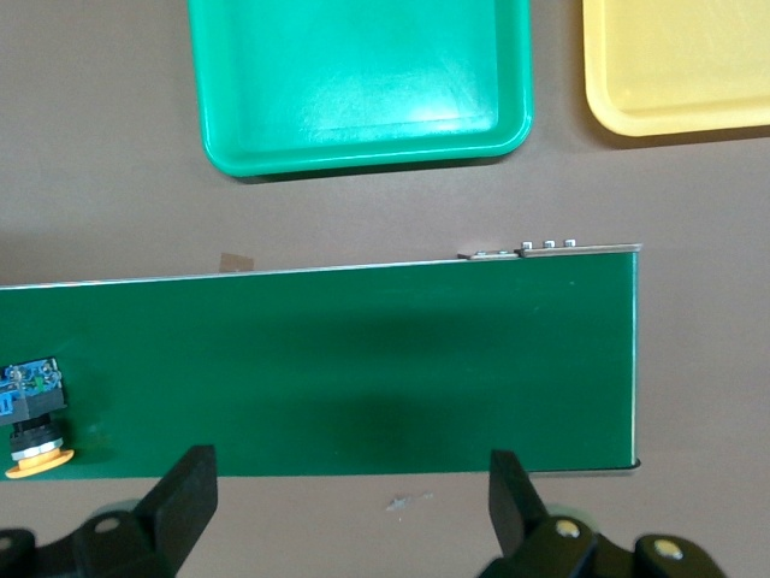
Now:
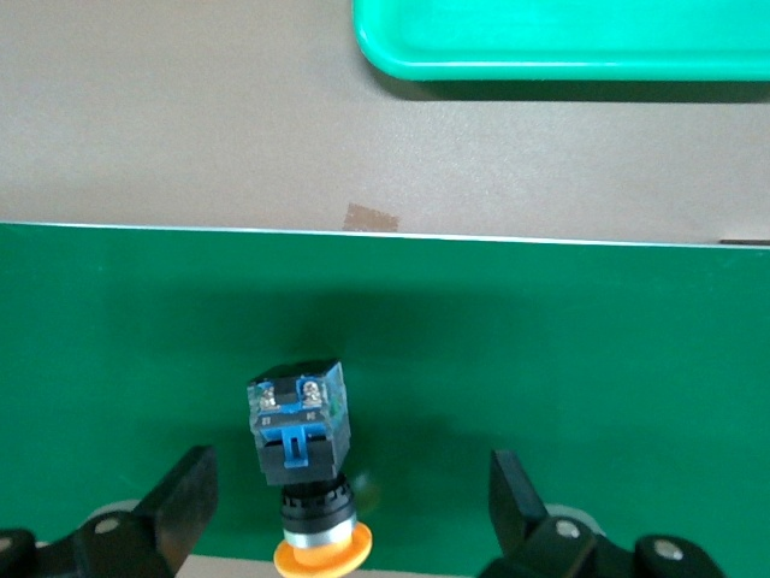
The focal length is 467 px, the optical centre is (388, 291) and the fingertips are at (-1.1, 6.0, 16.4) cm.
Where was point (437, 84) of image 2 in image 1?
[261, 176]
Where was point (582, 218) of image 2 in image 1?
[370, 248]
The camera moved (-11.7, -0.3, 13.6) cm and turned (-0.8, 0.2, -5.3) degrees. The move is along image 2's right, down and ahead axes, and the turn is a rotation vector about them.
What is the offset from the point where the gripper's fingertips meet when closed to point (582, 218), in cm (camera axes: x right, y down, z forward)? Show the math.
Same point in image 1: (370, 248)
Lens distortion: small
Corrected for the turn = (370, 248) rotated by (0.8, -0.2, 5.3) degrees = (373, 240)
Parallax in x = 373 - 582 = -209 px
Pixels from centre = 373 - 388 = -15 px
Depth = (focal length · move right - pixels from centre · move ahead) / parallax = (467 · (-11.7) - (-15) · 13.6) / (-209) = (-5463.9 - (-204)) / (-209) = -5259.9 / (-209) = 25.2 cm
Right of the camera = (x - centre x) · depth / focal length = (582 - 388) · 25.2 / 467 = 10.5 cm
Down from the camera = (y - centre y) · depth / focal length = (218 - 291) · 25.2 / 467 = -3.9 cm
From the fingertips = (right, down, depth) - fingertips = (10.5, -3.9, 25.2) - (-1.1, 6.0, 16.4) = (11.6, -9.9, 8.8) cm
Between the fingers? no
